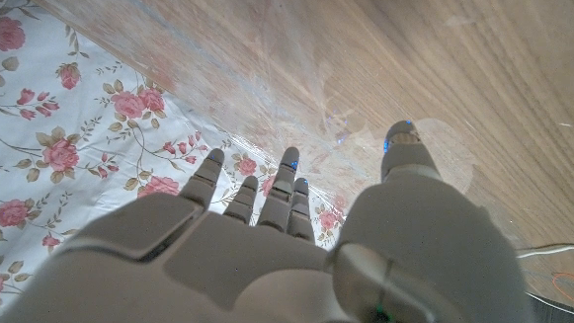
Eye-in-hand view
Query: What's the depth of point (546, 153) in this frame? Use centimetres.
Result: Approx. 17.7 centimetres.
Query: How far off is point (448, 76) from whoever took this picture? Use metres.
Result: Approx. 0.162 metres.
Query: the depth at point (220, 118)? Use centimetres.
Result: Approx. 48.9 centimetres.
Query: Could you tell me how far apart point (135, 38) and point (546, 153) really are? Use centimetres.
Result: Approx. 49.7 centimetres.
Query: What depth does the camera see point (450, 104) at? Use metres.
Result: Approx. 0.181 metres.
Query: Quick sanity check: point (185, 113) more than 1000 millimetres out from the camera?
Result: No.
